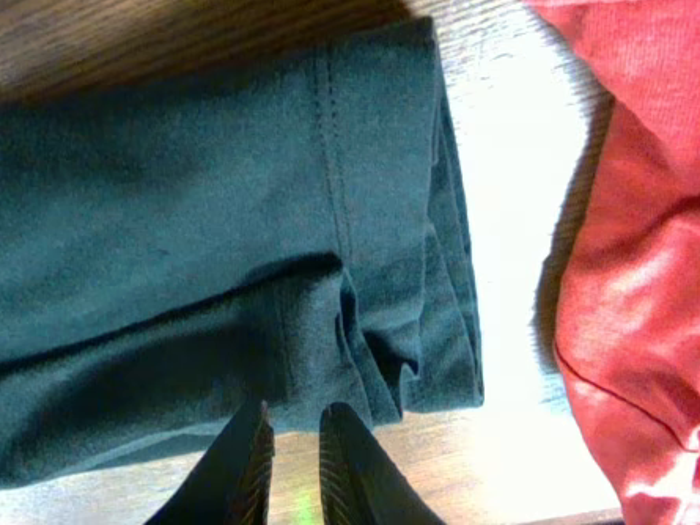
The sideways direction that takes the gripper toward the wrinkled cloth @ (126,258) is left.
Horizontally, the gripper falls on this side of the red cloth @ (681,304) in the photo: left
